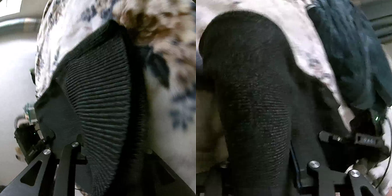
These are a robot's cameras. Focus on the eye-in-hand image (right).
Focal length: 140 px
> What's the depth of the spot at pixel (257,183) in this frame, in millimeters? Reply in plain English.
Depth: 60 mm.
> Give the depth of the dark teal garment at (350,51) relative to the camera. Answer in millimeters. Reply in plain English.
Roughly 455 mm.
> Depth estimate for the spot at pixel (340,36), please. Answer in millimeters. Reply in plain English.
Looks like 453 mm.
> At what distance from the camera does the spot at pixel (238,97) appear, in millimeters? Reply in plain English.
It's 64 mm away.
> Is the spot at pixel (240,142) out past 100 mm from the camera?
no
